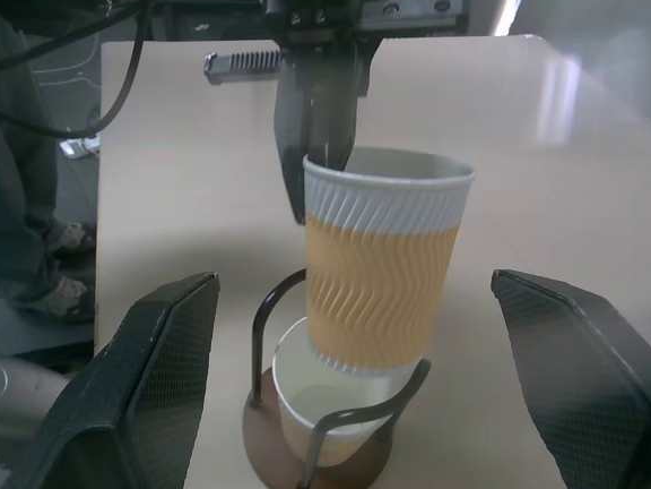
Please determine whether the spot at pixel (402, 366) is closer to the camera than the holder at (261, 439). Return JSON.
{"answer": true}
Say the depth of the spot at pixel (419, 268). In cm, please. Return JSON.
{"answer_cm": 16.9}
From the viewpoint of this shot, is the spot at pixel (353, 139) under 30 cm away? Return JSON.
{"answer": true}
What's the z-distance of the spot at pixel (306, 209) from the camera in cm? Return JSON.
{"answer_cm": 17.7}
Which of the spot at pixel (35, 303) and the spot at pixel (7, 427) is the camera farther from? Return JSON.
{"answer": "spot at pixel (35, 303)"}
